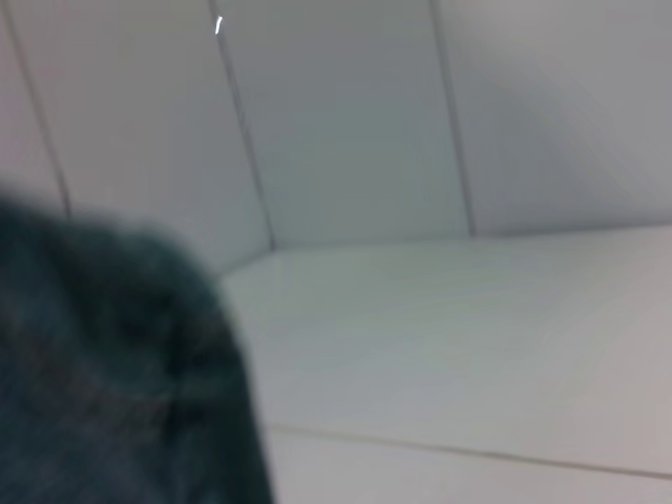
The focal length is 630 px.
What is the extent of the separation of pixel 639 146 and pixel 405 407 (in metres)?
0.487

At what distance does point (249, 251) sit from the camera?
1081 mm

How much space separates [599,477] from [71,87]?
77.4 cm

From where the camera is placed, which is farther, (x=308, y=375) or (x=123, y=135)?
(x=123, y=135)

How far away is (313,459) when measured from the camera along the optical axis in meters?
0.431

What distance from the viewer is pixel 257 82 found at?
1.006 meters

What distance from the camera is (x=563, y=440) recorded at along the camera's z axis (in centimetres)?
39.5

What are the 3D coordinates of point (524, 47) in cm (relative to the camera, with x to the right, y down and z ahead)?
(22.6, -25.6, 79.8)

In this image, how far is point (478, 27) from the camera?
81.7cm

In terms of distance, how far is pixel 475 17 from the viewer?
2.674 ft

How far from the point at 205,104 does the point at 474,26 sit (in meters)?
0.439

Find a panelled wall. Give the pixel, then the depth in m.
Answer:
(348, 117), 0.946 m

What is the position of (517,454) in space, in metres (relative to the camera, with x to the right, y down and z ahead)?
(0.106, 0.122, 0.390)

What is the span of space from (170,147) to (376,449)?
2.208ft

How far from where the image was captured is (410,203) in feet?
3.077

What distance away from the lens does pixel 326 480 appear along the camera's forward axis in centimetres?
40.1

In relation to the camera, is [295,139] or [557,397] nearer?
[557,397]
